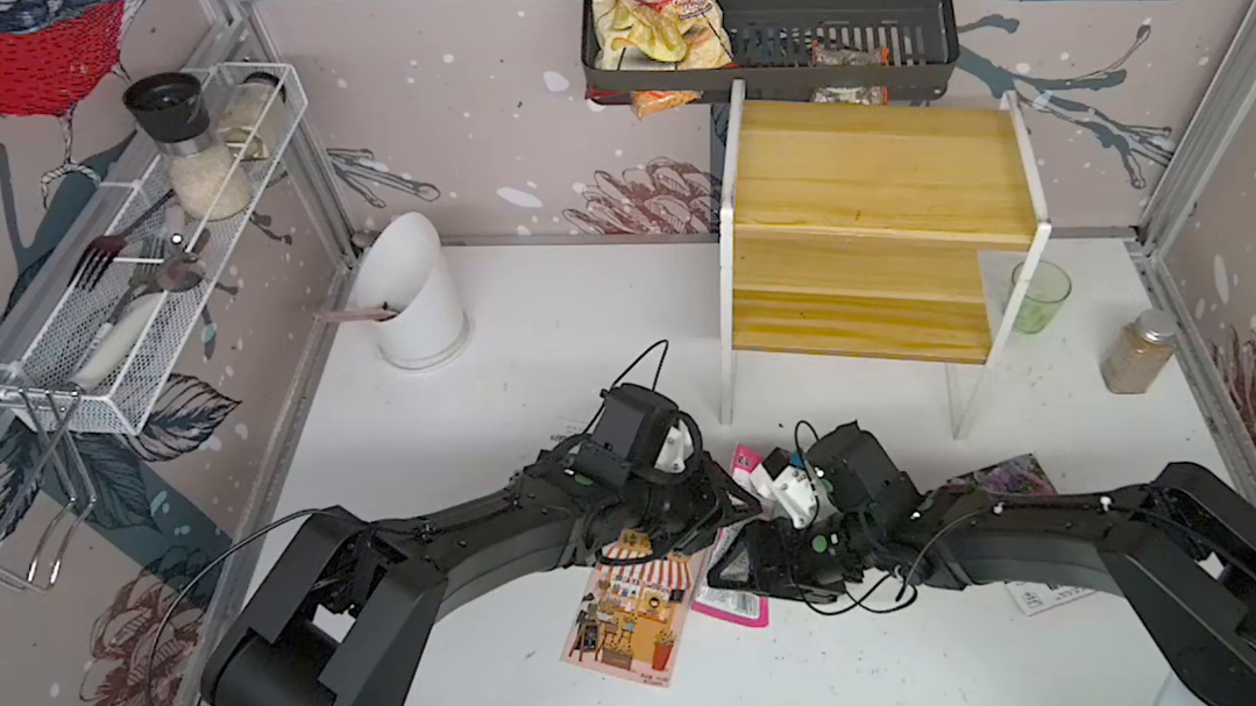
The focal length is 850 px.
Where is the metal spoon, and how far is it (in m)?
(181, 272), 0.719 m
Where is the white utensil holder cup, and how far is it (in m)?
(401, 264), 1.060 m
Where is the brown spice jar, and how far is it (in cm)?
(1140, 353), 99.9 cm
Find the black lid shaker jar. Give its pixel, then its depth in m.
(205, 171), 0.793 m
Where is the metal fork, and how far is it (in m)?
(99, 257), 0.717 m
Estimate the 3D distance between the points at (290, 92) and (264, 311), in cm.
32.0
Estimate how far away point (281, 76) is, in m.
0.907
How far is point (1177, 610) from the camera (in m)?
0.472
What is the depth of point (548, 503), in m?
0.637
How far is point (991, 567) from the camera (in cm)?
63.6
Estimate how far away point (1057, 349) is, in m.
1.107
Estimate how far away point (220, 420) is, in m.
0.981
